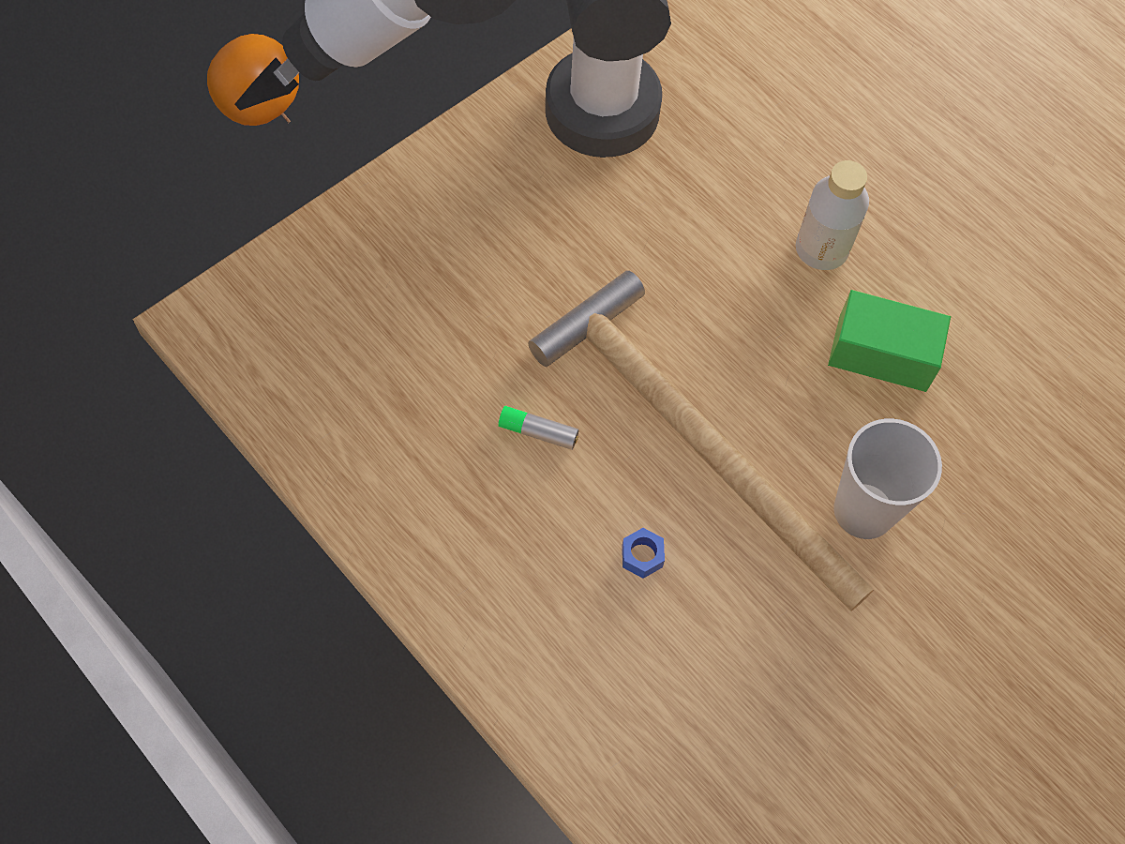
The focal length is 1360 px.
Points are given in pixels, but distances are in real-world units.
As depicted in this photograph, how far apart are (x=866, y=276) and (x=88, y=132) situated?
4.597 feet

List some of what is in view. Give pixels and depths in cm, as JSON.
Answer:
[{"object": "block", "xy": [890, 340], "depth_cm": 112.8}, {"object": "battery", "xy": [538, 428], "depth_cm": 111.6}]

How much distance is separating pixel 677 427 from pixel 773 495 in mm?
98

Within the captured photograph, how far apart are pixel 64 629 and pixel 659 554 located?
45.0 cm

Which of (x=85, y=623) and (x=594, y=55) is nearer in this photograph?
(x=85, y=623)

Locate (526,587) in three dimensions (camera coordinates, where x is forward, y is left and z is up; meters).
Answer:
(1.075, 0.029, -0.131)

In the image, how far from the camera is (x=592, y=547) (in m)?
1.091

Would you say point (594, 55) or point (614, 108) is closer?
point (594, 55)

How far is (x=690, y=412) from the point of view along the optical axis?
1.118 metres

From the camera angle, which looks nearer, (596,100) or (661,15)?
(661,15)

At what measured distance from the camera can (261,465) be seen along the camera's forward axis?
43.80 inches

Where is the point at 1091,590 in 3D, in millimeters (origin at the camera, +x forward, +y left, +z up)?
(1089, -424, -135)

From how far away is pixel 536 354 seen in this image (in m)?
1.155

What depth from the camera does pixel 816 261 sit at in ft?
3.944

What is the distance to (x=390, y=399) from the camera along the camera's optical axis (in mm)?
1143

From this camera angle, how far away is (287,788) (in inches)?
66.96

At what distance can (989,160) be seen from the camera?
127.0 centimetres

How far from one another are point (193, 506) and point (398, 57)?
2.706 ft
